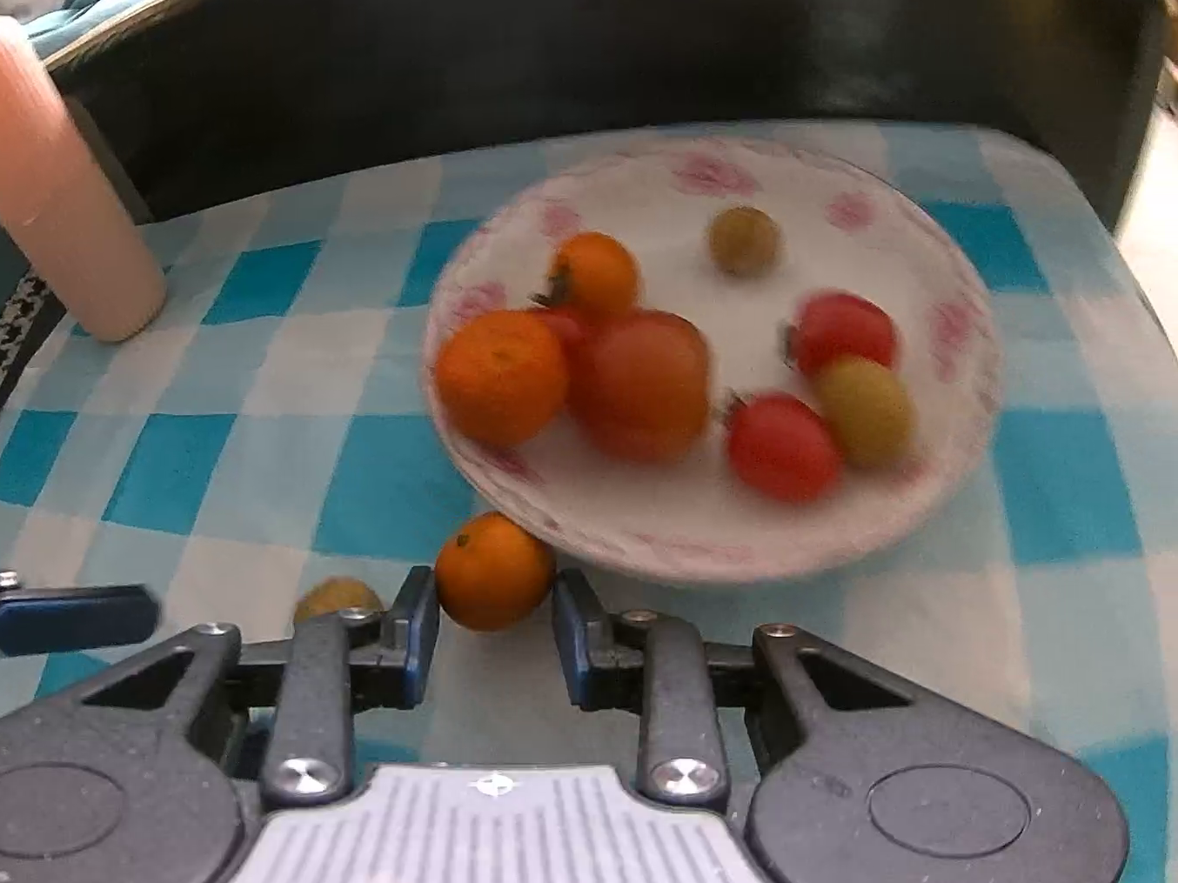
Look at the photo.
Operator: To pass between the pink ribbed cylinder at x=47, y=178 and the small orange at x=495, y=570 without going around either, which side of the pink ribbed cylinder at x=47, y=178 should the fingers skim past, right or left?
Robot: right
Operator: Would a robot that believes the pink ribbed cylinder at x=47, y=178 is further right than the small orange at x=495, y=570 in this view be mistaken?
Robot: yes
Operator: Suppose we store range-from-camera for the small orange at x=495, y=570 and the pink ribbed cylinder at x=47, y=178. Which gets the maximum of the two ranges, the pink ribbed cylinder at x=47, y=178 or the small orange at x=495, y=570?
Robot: the pink ribbed cylinder
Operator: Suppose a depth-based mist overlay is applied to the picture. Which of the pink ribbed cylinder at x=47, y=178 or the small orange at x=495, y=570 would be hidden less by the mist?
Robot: the small orange
